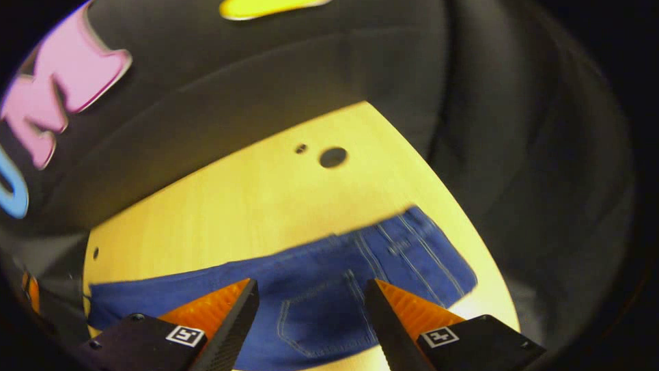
viewer distance to the table at [252, 207]: 29.9 cm.
point-to-point distance the table at [252, 207]–point [332, 174]: 12.8 cm.
range to point [460, 216]: 23.9 cm.
sensor-to-point [156, 288] distance: 22.4 cm.
point [301, 214]–point [321, 103] distance: 23.9 cm.
distance camera to point [301, 214]: 27.8 cm.
camera range to point [300, 190]: 30.4 cm.
